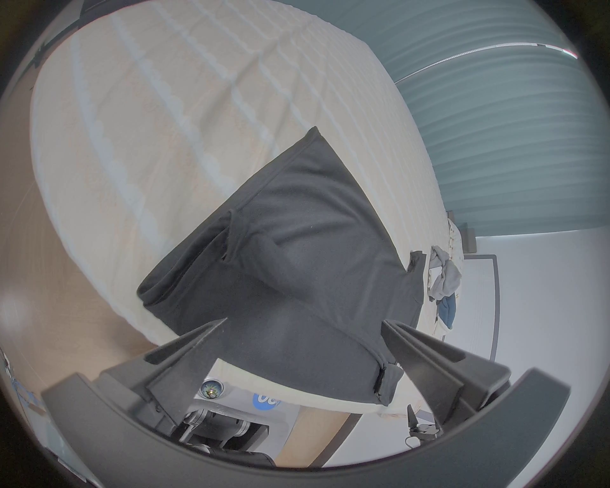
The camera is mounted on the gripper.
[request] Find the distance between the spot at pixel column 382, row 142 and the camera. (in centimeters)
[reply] 36.6 centimeters
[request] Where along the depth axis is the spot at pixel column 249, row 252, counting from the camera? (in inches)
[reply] 5.7 inches
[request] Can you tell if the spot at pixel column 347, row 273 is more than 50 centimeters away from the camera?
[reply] no
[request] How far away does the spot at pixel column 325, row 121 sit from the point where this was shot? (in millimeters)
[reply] 235 millimeters
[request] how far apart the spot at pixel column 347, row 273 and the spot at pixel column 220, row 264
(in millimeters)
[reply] 174 millimeters
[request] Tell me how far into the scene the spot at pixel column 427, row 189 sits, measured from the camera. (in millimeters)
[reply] 687 millimeters
